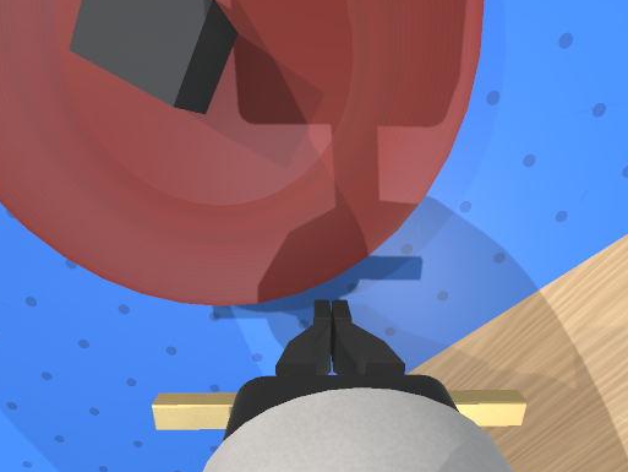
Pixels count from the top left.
Depth estimate for pixel (507,15), please. Reply in plain English.

The z-distance from the camera to pixel (507,15) is 123 millimeters.

Looking at this photo, is the plate near (271,140) or the cube near (153,30) farther from where the picture was taken? Reply in plain English.

For the plate near (271,140) versus the cube near (153,30), the deeper object is the plate.

For this image, determine the depth of pixel (623,395). Reply in plain English.

From where the picture was taken, pixel (623,395) is about 174 millimeters away.

Which is further off, pixel (431,17) or pixel (78,437)? Reply in plain English.

Comparing pixel (431,17) with pixel (78,437), the object at greater depth is pixel (78,437).

